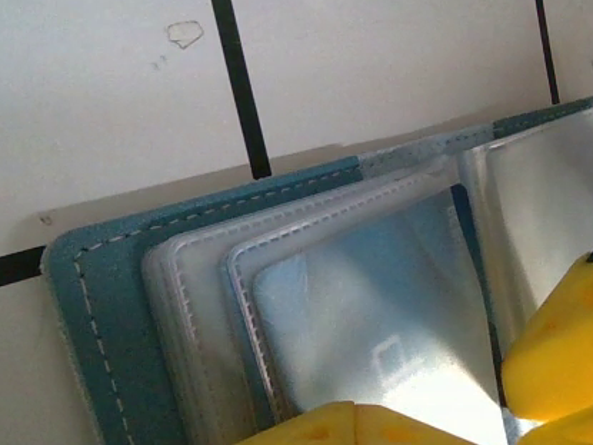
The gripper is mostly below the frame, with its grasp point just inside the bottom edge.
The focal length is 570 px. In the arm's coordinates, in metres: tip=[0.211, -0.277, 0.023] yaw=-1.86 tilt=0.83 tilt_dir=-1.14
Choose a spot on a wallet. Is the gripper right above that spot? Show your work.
Wallet: at (379, 275)
Spot straight below the gripper: (296, 414)
Offset right in the picture: about 0.009 m
Offset up in the picture: about 0.026 m
Picture right, in the arm's axes = (cos(yaw), sin(yaw)) = (cos(-1.86), sin(-1.86)) = (-0.285, -0.958)
Picture up, in the arm's axes = (-sin(yaw), cos(yaw)) = (0.958, -0.285)
Move = offset right * picture right + offset up * picture up = 0.009 * (-0.285, -0.958) + 0.026 * (0.958, -0.285) = (0.022, -0.016) m
Target = tip + move = (0.211, -0.277) + (0.022, -0.016) = (0.233, -0.293) m
Distance to move = sqrt(0.022^2 + (-0.016)^2) = 0.027 m
Lined up (within 0.02 m)? 0.027 >= 0.02, so no
